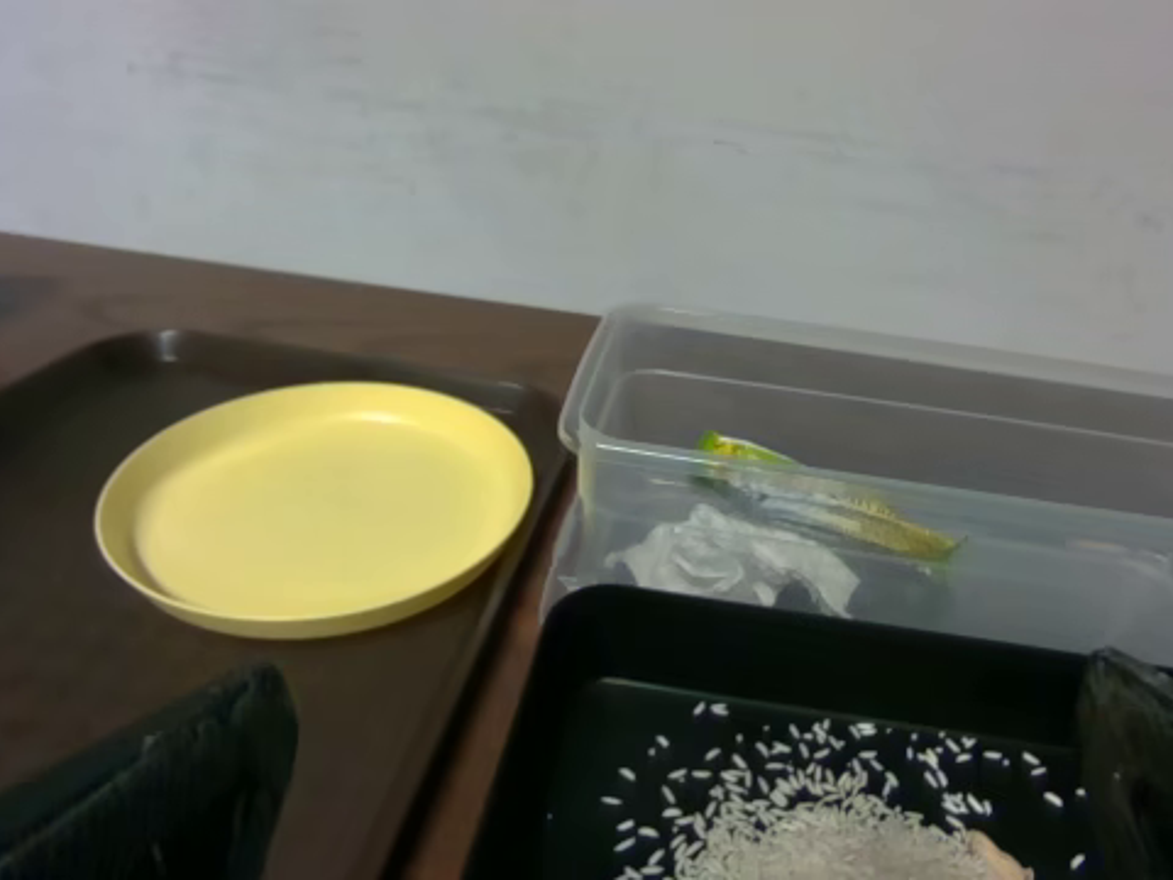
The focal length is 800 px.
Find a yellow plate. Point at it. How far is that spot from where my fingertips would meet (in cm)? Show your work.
Where the fingertips would meet: pixel (665, 728), depth ~ 9.5 cm
Yellow plate: pixel (318, 504), depth ~ 37.7 cm
Forward = object depth - fingertip depth = 37.7 - 9.5 = 28.2 cm
Right of the fingertips ~ -16.6 cm
Down from the fingertips ~ -0.2 cm
Straight-line distance = sqrt(forward**2 + right**2 + down**2) = sqrt(28.2**2 + (-16.6)**2 + (-0.2)**2) = 32.7 cm
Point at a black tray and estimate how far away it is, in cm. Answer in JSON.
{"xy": [42, 656], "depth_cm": 29.1}
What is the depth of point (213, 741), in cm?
8.1
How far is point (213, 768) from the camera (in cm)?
8.1
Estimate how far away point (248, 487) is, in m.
0.381
